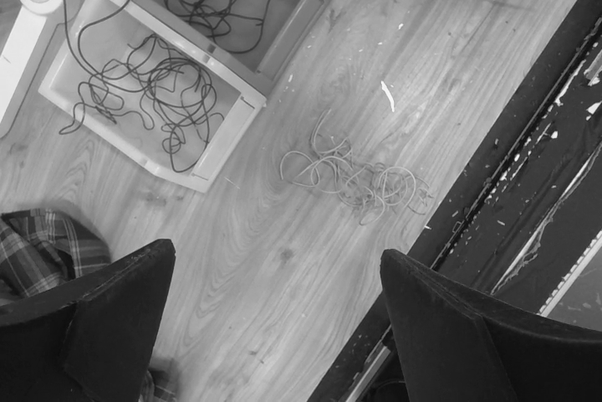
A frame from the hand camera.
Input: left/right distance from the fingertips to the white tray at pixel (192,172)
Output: left 9 cm
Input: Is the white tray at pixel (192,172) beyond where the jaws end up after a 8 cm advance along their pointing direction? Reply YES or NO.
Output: YES
